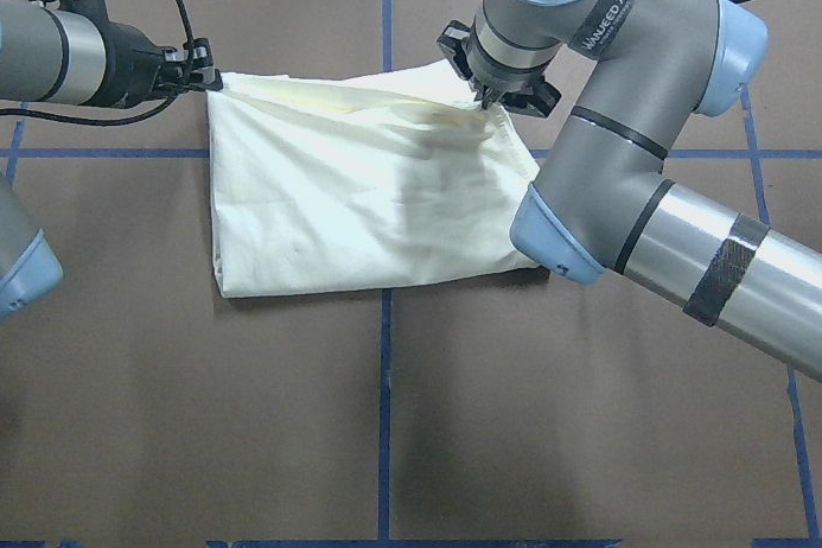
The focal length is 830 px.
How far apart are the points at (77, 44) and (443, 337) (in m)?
0.423
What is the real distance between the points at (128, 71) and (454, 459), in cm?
45.7
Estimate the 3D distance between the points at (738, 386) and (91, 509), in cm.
62.7
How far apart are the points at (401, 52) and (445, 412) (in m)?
0.408
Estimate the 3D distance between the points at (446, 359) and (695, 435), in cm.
24.9
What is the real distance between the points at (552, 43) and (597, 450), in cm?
38.8
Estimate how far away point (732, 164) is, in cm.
89.8
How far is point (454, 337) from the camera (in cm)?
82.6
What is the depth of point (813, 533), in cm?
76.5
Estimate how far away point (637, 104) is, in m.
0.561
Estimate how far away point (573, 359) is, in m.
0.821
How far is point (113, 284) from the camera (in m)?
0.846
